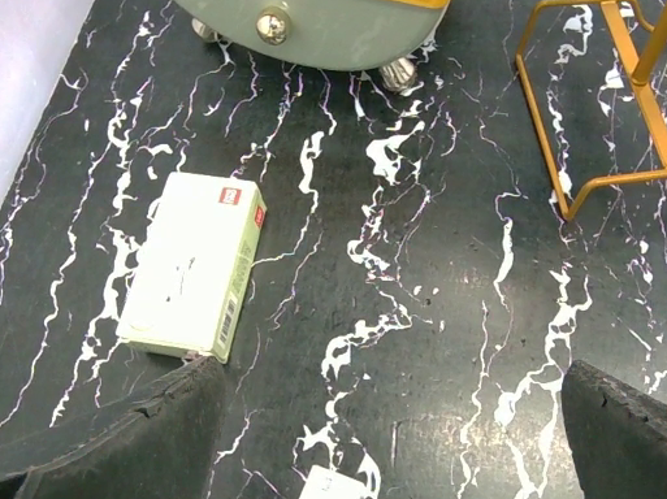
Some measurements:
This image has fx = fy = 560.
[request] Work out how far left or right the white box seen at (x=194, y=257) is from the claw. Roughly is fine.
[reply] left: 119 millimeters
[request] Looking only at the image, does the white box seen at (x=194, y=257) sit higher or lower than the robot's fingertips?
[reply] higher
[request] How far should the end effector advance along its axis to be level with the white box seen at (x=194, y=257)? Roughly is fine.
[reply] 150 millimeters
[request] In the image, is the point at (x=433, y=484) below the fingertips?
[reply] yes
